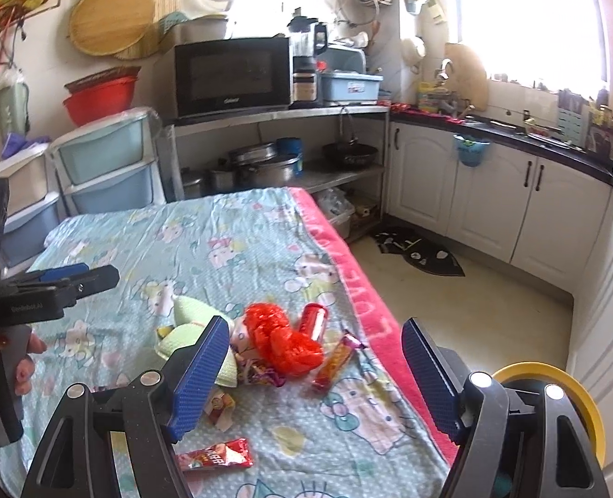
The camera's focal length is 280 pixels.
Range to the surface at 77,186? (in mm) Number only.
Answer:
668
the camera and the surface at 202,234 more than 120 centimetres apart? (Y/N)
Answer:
N
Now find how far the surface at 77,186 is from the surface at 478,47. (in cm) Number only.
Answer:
226
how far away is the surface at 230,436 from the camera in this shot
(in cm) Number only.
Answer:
23
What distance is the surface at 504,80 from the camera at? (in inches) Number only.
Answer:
49
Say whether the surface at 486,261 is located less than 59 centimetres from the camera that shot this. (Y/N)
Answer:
N
